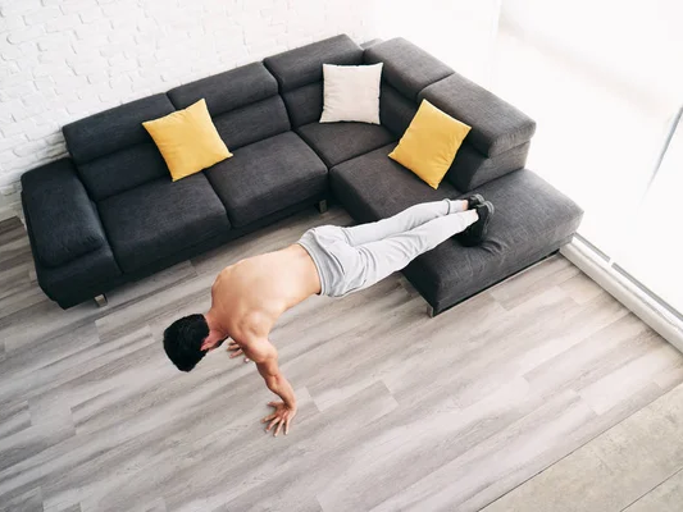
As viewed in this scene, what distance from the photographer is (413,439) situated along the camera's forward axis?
261 centimetres

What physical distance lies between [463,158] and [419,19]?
177cm

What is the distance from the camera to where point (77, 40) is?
322 centimetres

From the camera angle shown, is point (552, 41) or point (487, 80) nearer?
point (552, 41)

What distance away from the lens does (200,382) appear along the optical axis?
2.90 m

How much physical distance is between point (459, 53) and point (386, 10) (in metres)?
0.74

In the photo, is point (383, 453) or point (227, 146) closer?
point (383, 453)

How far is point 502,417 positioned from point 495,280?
824 mm

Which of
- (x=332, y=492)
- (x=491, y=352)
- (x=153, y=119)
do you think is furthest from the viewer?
(x=153, y=119)

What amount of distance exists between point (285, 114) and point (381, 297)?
1.60 m

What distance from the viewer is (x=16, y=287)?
3.50 meters

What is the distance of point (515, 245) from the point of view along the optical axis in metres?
2.94

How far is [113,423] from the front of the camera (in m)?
2.77

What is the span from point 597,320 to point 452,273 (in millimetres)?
957

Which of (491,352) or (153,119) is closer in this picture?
(491,352)

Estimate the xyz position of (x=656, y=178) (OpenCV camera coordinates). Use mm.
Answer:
(1669, -411, 2752)

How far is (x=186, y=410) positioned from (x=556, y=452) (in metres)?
1.94

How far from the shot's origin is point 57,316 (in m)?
3.30

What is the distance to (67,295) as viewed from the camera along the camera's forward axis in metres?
3.09

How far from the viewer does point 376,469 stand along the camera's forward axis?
99.6 inches

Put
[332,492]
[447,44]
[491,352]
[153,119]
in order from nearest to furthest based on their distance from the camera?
[332,492]
[491,352]
[153,119]
[447,44]

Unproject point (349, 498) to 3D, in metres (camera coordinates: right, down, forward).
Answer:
(0.04, 1.17, 2.45)

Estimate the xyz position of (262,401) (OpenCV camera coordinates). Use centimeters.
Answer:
(-44, 80, 280)
